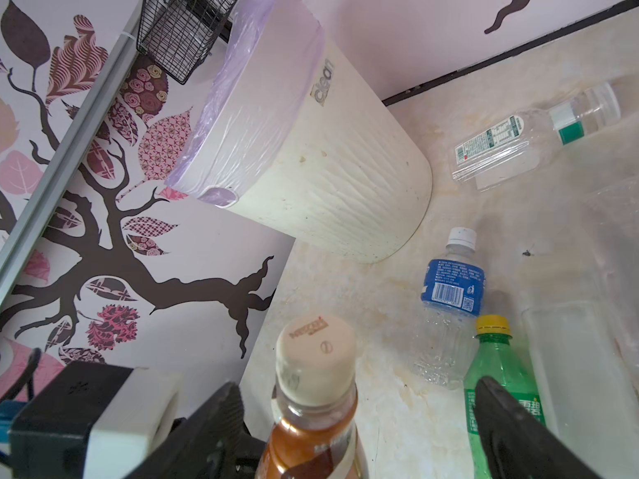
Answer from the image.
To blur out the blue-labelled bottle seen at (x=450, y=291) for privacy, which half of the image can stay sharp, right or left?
left
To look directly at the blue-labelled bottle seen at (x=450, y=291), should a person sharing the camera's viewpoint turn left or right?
right
